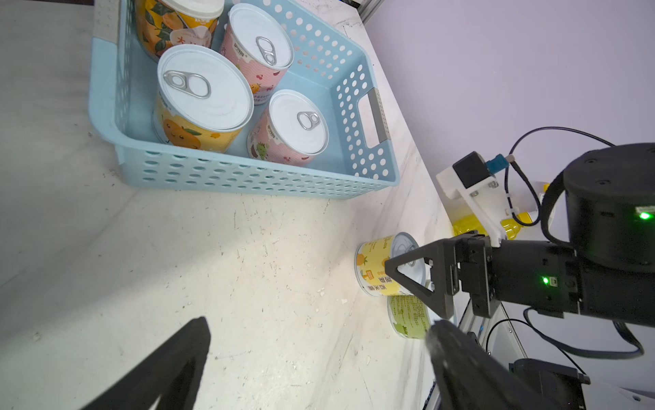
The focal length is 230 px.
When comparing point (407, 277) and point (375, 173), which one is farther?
point (375, 173)

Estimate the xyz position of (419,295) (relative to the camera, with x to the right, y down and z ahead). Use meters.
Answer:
(0.100, 0.089, 0.234)

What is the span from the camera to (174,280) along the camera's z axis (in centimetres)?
19.3

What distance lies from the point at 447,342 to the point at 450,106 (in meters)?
0.626

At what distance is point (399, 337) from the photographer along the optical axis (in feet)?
1.104

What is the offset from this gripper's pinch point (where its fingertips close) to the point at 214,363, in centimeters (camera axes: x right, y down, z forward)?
(-9.0, 7.6, 9.7)

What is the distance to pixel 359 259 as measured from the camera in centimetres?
32.1

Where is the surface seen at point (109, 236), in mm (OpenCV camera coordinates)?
(-163, 24, 176)

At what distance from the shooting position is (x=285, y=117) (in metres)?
0.239

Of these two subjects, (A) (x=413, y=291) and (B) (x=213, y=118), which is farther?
(A) (x=413, y=291)

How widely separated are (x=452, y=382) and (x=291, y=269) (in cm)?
20.1

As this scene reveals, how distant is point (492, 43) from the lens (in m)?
0.500

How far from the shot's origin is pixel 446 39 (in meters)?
0.555

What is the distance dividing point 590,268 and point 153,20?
41.4cm

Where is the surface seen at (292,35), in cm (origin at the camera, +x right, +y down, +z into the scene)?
(-4.0, -20.7, 30.6)

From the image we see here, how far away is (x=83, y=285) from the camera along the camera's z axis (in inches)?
6.30

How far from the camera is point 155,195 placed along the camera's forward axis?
20.3 centimetres

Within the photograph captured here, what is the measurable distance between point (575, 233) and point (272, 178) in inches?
9.79

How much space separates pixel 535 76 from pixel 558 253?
44.9 cm

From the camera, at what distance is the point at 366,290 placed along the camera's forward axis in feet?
1.046

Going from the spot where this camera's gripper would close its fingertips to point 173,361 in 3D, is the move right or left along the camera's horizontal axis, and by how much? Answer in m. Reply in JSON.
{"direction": "left", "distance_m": 0.047}

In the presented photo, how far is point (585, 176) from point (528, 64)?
18.11 inches

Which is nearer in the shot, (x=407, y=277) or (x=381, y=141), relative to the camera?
(x=407, y=277)

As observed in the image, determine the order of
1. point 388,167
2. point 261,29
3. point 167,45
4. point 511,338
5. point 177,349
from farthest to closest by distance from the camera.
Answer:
point 511,338, point 388,167, point 261,29, point 167,45, point 177,349

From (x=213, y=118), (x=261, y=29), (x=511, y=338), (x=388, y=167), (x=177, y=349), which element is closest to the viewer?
(x=177, y=349)

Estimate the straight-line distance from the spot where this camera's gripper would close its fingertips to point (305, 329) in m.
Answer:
0.176

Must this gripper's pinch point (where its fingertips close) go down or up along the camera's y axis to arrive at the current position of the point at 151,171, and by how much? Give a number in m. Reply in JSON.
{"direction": "up", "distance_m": 0.072}
